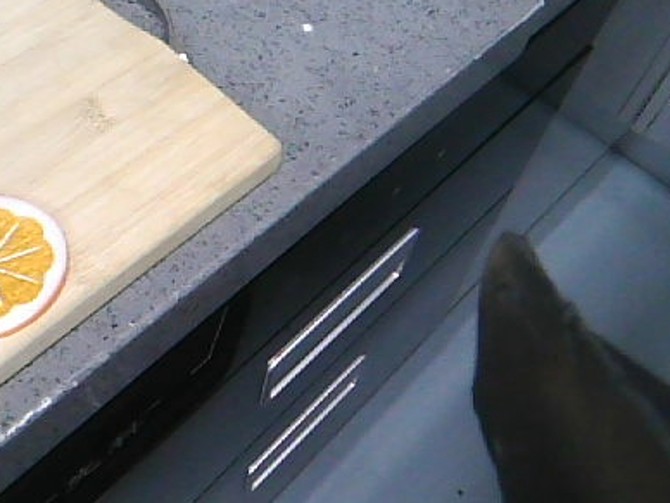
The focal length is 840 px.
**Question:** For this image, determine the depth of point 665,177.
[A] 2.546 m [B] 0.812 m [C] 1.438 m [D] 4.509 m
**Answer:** [C]

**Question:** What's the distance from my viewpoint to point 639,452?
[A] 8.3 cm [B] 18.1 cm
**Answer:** [A]

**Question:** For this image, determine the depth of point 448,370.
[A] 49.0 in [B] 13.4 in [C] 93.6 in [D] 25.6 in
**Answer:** [A]

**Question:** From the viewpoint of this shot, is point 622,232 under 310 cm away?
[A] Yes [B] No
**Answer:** [A]

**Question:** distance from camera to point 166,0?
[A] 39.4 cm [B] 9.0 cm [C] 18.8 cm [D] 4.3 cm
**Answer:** [A]

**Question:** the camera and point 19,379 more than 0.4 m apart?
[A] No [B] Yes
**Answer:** [A]

